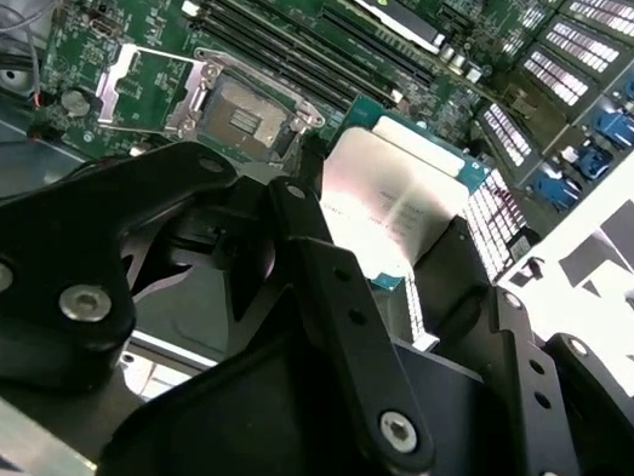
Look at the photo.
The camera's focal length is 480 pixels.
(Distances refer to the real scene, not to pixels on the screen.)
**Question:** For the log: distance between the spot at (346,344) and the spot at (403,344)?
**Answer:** about 0.9 in

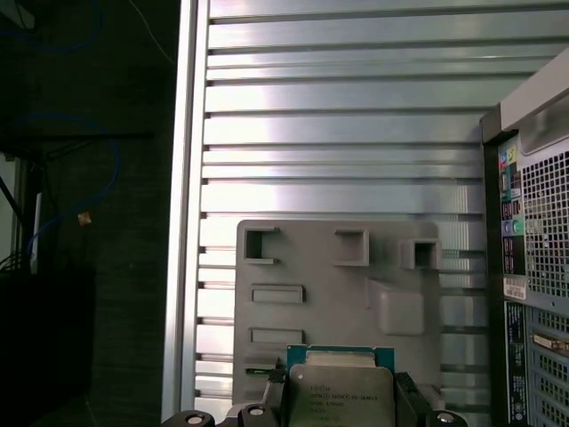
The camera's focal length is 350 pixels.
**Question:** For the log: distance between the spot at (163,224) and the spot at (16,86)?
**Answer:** about 32.2 in

